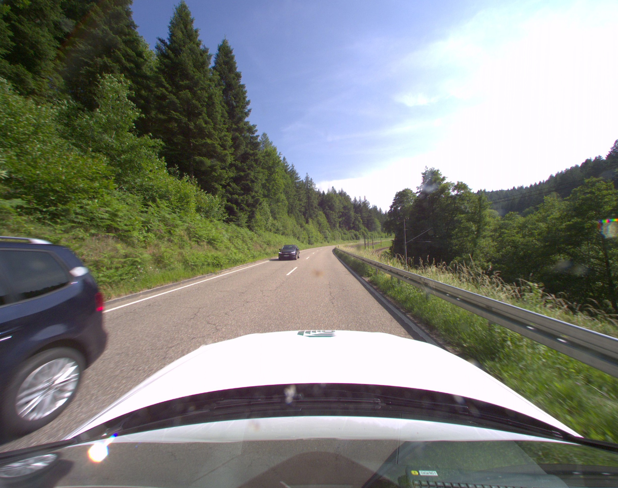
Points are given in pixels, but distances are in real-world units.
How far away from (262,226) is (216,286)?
27216mm

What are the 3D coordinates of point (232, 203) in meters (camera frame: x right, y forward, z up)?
(-9.37, 26.91, 4.48)

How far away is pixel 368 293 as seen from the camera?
712 centimetres

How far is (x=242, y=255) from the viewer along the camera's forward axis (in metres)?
17.9

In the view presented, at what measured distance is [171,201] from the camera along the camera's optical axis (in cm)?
1323

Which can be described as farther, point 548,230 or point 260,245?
point 548,230

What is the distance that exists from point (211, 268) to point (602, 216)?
124 feet

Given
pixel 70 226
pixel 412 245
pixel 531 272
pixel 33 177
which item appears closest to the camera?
pixel 33 177

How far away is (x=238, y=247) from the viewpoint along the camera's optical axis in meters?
19.5

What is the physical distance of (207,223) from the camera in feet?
56.3

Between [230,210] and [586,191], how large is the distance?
134 feet

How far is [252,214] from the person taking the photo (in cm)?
3114

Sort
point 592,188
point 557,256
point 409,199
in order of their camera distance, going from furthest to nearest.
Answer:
1. point 409,199
2. point 557,256
3. point 592,188

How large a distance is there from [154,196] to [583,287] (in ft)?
133

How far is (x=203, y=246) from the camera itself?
14812 mm

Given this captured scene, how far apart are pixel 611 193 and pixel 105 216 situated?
44.2 m

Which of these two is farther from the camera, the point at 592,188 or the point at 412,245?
the point at 412,245

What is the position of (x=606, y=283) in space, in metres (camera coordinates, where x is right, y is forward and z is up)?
(32.13, 25.33, -4.40)

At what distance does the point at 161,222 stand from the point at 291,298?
989 centimetres

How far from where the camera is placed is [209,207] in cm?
2049

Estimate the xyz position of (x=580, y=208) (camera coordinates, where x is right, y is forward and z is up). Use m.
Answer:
(30.02, 26.00, 3.74)

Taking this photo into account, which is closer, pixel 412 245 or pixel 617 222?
pixel 617 222

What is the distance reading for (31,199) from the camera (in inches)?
264
